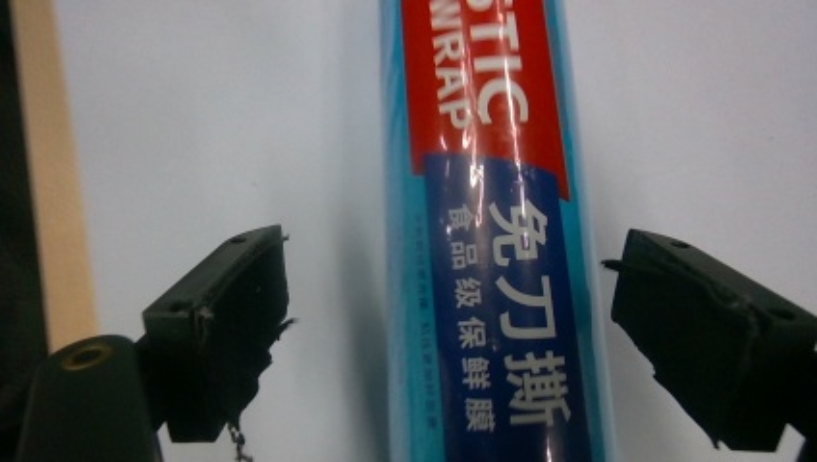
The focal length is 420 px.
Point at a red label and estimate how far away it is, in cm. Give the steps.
Pixel: (484, 110)
Opposite edges: (410, 104), (556, 94)
Size in the image = sqrt((556 - 410)**2 + (104 - 94)**2) = 146 px
True size ~ 3.8 cm
Depth = focal length * true size / size in the image = 420 * 3.8 / 146 = 10.9 cm
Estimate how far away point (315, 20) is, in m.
0.170
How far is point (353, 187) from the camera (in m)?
0.159
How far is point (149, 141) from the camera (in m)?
0.154
